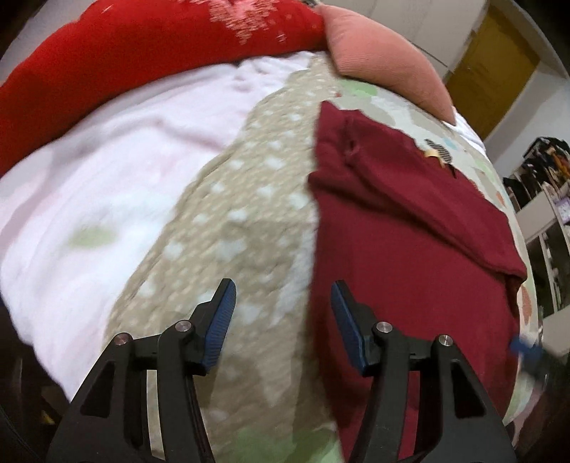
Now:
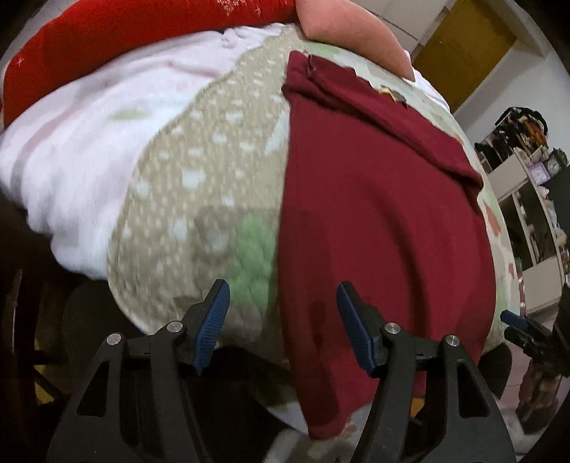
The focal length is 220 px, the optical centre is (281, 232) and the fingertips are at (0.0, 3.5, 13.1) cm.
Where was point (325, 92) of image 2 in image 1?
[369, 187]
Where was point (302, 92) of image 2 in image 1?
[337, 190]
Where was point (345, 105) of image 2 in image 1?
[394, 206]
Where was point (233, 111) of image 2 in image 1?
[229, 237]
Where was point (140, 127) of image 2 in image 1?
[101, 268]
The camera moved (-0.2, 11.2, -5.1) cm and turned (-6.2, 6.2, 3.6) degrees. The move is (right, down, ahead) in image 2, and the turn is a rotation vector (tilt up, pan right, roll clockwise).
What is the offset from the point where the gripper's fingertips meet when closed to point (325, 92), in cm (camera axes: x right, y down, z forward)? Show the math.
Match in image 1: (369, 187)
Lens distortion: too large to triangulate
Estimated depth ≈ 22.7 cm
Right of the camera ≈ 5.4 cm
Down from the camera ≈ -17.2 cm
Offset = (right, down, depth) − fingertips = (5.4, -17.2, 22.7) − (0.0, 3.5, 13.1) = (5.4, -20.7, 9.6) cm
Between the fingers? no
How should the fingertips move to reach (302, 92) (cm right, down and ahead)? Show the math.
Match in image 1: (337, 190)
Lens distortion: too large to triangulate
Estimated depth ≈ 22.6 cm
Right of the camera ≈ 2.5 cm
Down from the camera ≈ -17.0 cm
Offset = (right, down, depth) − fingertips = (2.5, -17.0, 22.6) − (0.0, 3.5, 13.1) = (2.5, -20.5, 9.5) cm
Between the fingers? no
